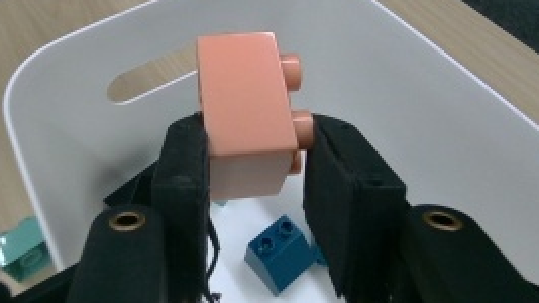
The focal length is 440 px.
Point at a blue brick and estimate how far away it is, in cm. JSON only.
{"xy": [277, 257], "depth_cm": 25.6}
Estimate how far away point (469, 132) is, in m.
0.20
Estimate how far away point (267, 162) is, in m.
0.10
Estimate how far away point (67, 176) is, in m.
0.23
